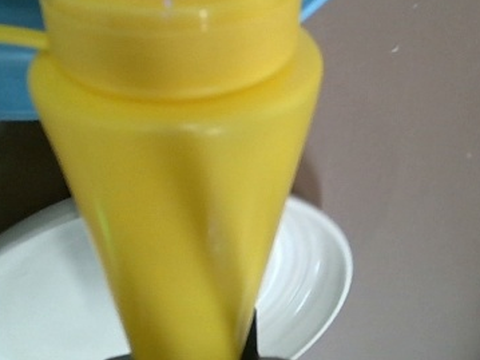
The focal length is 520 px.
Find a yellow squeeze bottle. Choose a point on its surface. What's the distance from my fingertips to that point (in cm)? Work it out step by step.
Where the fingertips would meet: pixel (211, 336), depth ~ 16.4 cm
Yellow squeeze bottle: pixel (175, 82), depth ~ 8.8 cm
Forward = object depth - fingertip depth = 8.8 - 16.4 = -7.6 cm
Right of the fingertips ~ -0.1 cm
Down from the fingertips ~ -7.1 cm
Distance = sqrt(forward**2 + right**2 + down**2) = sqrt((-7.6)**2 + (-0.1)**2 + (-7.1)**2) = 10.4 cm
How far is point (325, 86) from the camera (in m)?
0.22
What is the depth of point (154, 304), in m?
0.10
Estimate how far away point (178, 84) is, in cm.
8.9
